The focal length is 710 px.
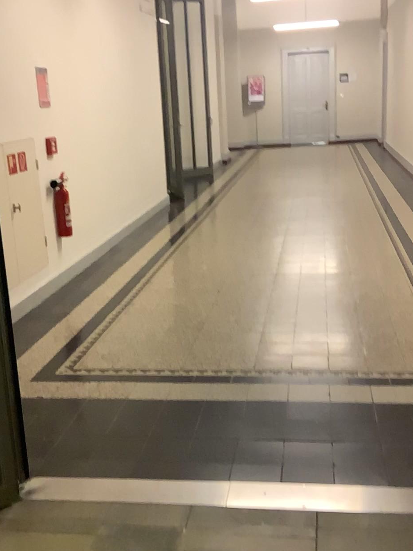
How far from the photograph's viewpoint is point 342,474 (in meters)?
2.86

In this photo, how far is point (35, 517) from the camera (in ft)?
8.74

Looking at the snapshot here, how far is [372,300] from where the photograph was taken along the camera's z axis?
5007mm

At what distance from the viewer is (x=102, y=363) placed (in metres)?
4.20

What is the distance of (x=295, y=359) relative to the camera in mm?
4106

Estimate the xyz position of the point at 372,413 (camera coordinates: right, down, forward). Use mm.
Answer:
(785, 651, 3388)

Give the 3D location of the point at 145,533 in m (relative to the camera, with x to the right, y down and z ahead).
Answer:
(-0.22, 0.91, 2.55)

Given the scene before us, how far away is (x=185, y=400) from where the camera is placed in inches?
144

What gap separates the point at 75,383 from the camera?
3.92m

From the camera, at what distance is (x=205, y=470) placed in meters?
2.93

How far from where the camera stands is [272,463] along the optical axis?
2.96m
